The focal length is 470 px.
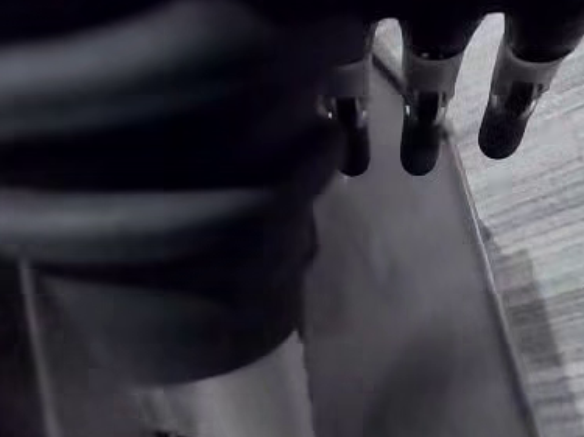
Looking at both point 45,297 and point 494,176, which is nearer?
point 45,297

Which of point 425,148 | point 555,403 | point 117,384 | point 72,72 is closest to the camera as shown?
point 72,72

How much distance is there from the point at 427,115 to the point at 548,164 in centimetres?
51.0

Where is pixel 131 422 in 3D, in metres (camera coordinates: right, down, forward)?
(-0.029, 0.036, 0.084)

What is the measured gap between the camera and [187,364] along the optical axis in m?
0.06

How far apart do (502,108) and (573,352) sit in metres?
0.49

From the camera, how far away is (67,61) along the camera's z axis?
4.7 cm

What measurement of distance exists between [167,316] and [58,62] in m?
0.03

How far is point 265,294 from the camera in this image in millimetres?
64

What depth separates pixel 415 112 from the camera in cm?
15.7

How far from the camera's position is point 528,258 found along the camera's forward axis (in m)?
0.57

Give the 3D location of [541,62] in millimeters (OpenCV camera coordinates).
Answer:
(68, -43, 129)

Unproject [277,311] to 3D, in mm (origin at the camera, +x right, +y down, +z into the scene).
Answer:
(-2, 13, 67)

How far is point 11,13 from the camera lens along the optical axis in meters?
0.05

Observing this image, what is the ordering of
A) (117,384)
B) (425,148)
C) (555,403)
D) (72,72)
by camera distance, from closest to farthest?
(72,72) → (117,384) → (425,148) → (555,403)

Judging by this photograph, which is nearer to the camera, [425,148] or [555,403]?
[425,148]

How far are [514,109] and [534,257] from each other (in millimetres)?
488

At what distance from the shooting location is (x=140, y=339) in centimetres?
5.5

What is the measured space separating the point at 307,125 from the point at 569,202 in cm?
60.0

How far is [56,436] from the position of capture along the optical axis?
0.08 metres

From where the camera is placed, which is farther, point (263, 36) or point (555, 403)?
point (555, 403)

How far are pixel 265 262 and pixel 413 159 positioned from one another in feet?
0.40

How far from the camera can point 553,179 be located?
1.880ft
